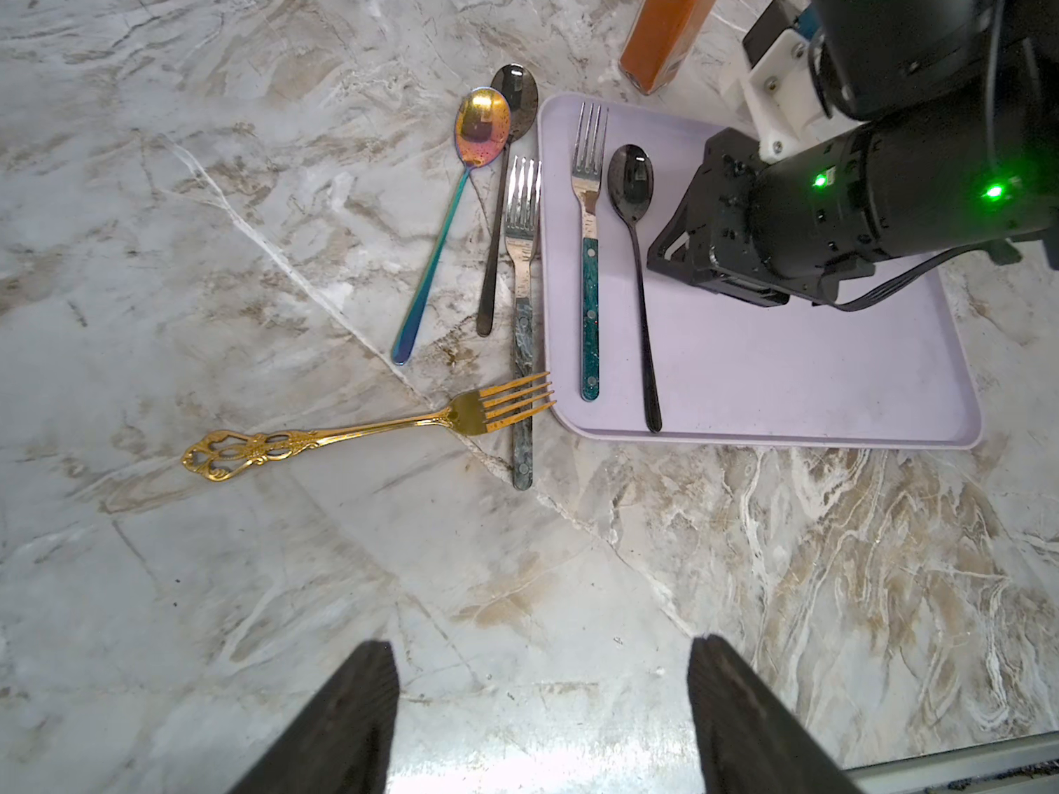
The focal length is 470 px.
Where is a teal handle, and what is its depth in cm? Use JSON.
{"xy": [403, 347], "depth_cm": 29.5}
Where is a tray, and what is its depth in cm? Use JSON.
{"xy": [796, 373], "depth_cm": 36.8}
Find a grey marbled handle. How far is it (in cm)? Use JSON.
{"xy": [524, 347], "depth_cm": 30.9}
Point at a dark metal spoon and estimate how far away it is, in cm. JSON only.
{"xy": [632, 169], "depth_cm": 35.5}
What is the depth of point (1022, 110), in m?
0.146
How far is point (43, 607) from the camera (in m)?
0.219
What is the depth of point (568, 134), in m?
0.374
